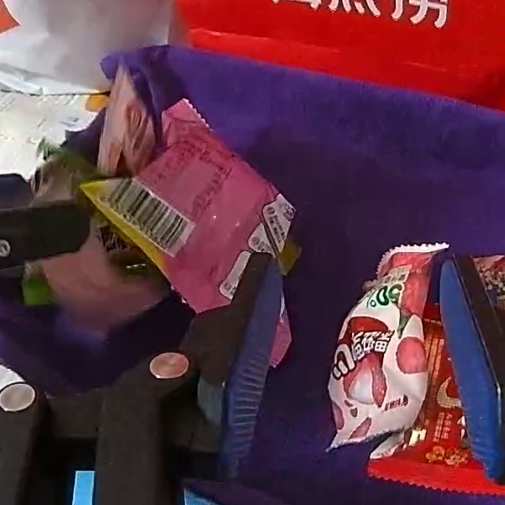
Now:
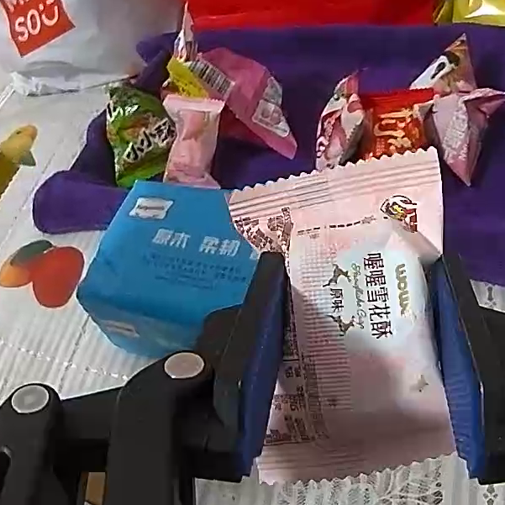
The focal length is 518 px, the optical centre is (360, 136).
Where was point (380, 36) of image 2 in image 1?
[476, 128]
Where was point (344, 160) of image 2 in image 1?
[374, 434]
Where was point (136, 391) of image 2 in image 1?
on the gripper
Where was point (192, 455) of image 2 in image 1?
on the gripper
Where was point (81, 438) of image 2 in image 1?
on the gripper
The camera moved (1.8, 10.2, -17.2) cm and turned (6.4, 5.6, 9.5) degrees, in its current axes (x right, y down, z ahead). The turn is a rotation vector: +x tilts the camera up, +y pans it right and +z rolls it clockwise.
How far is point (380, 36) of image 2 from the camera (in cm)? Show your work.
Same point in image 1: (476, 128)
Lens distortion: small
Without the rotation = (476, 128) rotated by (-6.4, -5.6, -9.5) degrees = (426, 171)
Shift in y = 171 − 36 = 135 px
Pixels from centre = 171 − 136 = 35 px
Depth = (focal length × move down − pixels from centre × move ahead) ÷ shift = (518 × 10.2 − 35 × (-17.2)) ÷ 135 = (5283.6 − (-602)) ÷ 135 = 5885.6 ÷ 135 = 43.6 cm
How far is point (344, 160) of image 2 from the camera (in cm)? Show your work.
Same point in image 1: (374, 434)
Lens distortion: too large to triangulate
Depth ≈ 32.1 cm
